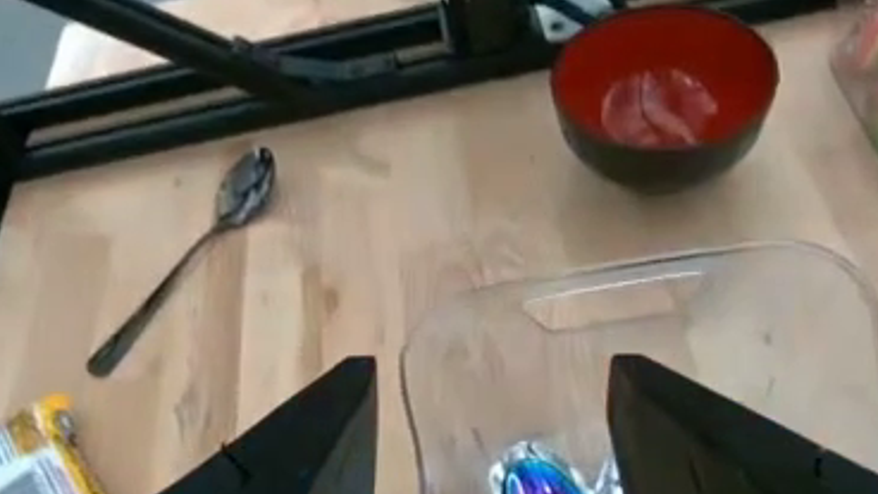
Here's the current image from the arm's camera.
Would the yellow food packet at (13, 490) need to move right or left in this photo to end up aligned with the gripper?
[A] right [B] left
[A] right
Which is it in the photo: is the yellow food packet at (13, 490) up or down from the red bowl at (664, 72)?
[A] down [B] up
[A] down
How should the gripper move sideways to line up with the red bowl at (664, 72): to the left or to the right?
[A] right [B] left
[A] right
